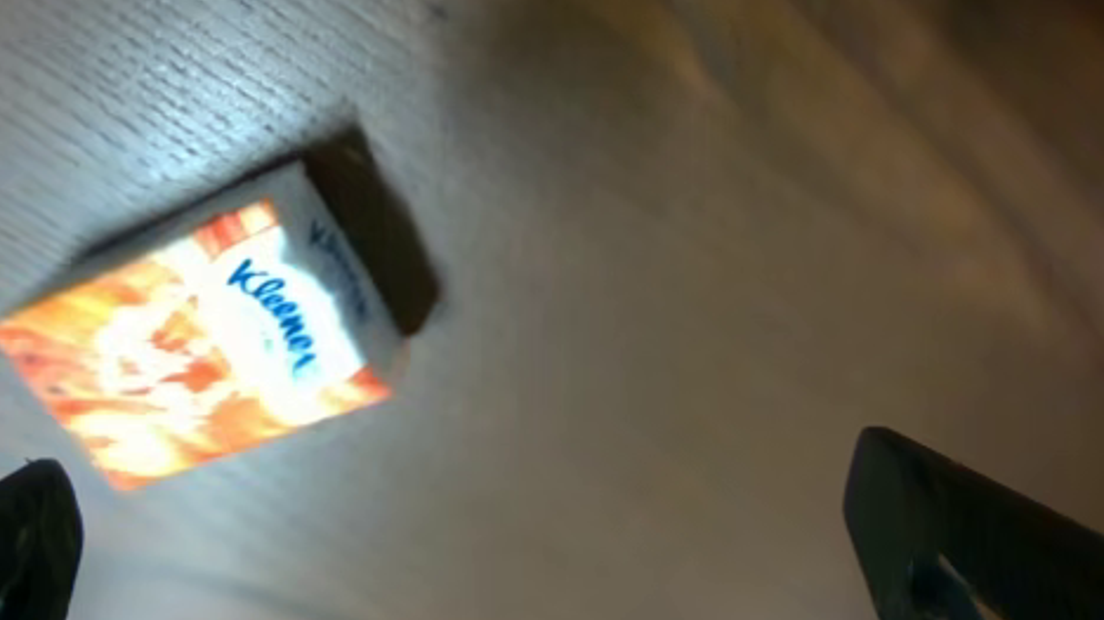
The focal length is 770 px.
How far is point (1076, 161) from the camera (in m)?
0.15
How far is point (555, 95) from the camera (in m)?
0.16
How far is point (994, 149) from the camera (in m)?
0.15
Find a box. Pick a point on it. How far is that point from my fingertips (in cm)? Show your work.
Where the fingertips would meet: at (439, 513), depth ≈ 9.5 cm
Box: at (220, 343), depth ≈ 15.7 cm
Ahead = object depth - fingertip depth = 15.7 - 9.5 = 6.2 cm
Right of the fingertips ≈ -4.5 cm
Down from the fingertips ≈ -1.2 cm
Straight-line distance = √(ahead² + right² + down²) = √(6.2² + (-4.5)² + (-1.2)²) = 7.8 cm
